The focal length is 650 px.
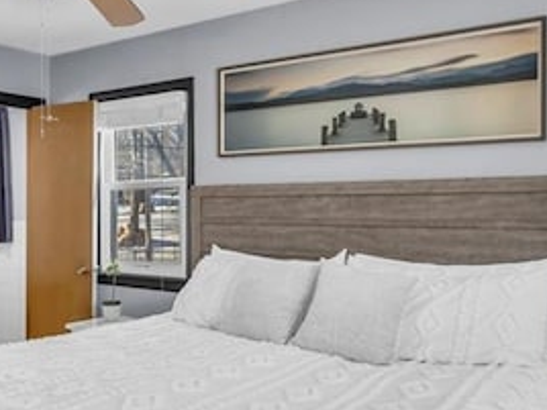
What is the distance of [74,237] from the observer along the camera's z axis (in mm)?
4384

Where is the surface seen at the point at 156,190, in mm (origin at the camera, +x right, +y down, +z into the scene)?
(-791, -94, 4355)

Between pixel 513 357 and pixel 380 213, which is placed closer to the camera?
pixel 513 357

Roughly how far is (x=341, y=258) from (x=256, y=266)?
41 cm

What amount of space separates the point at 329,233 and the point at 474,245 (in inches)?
29.3

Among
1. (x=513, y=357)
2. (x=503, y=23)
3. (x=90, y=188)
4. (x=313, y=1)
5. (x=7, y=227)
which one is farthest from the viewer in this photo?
(x=7, y=227)

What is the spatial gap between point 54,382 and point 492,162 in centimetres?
206

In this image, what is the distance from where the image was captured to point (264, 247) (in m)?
3.55

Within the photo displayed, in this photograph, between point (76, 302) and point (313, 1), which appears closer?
point (313, 1)

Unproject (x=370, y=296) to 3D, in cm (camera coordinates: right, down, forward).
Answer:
(39, 37, 257)

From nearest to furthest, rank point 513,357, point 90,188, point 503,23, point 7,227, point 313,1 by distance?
point 513,357, point 503,23, point 313,1, point 90,188, point 7,227

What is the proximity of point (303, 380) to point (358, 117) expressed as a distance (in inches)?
63.1

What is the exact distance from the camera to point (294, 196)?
3468mm

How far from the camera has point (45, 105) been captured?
4.68 meters

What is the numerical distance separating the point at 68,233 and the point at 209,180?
1.17 m

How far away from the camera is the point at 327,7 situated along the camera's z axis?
3.44m

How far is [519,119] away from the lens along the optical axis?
2.88 meters

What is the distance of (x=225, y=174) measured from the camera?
3.84 m

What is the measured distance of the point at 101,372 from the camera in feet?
7.24

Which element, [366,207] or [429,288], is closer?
[429,288]

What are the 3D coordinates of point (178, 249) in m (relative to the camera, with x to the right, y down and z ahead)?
(-0.63, 0.30, 4.26)

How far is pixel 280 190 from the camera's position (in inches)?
139

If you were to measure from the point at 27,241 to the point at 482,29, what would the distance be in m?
3.34
